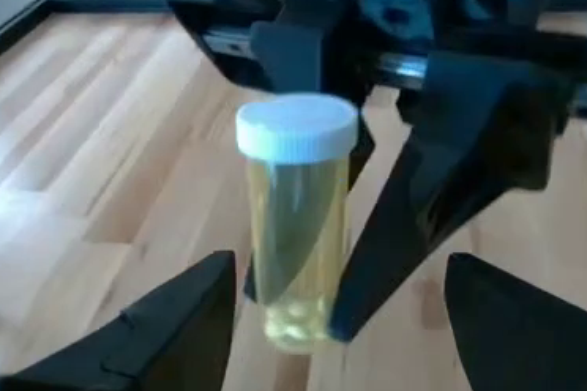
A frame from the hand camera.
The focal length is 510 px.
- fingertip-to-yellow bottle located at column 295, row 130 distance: 4cm.
